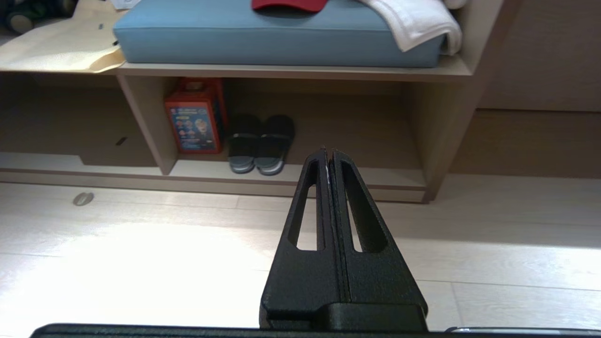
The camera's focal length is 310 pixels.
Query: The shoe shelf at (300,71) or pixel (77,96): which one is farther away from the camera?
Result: pixel (77,96)
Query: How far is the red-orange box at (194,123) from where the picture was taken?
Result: 92.6 cm
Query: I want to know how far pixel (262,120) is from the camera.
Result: 113.0 cm
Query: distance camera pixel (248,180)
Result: 93.1 cm
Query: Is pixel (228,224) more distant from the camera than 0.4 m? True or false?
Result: true
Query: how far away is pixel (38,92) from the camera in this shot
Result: 127.6 cm
